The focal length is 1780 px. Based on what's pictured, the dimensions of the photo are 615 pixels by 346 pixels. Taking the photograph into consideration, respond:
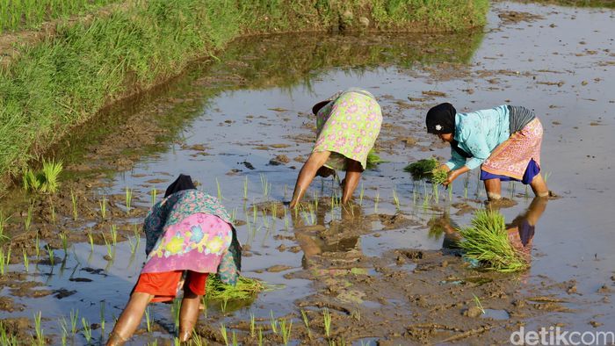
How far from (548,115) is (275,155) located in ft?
16.1

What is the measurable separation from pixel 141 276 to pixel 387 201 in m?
6.68

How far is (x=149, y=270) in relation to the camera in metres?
8.79

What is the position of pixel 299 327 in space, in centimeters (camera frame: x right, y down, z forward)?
(-5, 89, 1020)

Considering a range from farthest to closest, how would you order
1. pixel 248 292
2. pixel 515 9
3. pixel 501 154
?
pixel 515 9
pixel 501 154
pixel 248 292

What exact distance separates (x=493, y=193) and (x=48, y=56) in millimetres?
5008

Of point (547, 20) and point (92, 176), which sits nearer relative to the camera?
point (92, 176)

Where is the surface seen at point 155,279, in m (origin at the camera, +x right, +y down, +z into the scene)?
(-0.76, 0.54, 8.91)

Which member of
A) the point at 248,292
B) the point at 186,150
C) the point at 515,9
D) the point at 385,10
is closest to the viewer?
the point at 248,292

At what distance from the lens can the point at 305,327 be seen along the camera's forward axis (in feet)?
33.5

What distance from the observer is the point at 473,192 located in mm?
16016

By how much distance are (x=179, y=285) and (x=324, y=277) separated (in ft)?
8.99

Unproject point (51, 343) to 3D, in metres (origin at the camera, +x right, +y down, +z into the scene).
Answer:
(-1.39, 0.93, 9.68)

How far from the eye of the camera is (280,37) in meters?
31.5

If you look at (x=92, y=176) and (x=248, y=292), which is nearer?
(x=248, y=292)

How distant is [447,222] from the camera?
47.3 ft

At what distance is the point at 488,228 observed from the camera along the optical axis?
40.8ft

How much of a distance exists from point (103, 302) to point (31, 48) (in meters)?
7.51

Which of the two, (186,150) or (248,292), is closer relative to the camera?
(248,292)

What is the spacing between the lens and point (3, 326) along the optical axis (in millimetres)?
10000

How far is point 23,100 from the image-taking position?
52.5 ft

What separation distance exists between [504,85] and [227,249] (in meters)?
15.6

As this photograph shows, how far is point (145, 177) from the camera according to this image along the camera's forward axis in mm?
16031
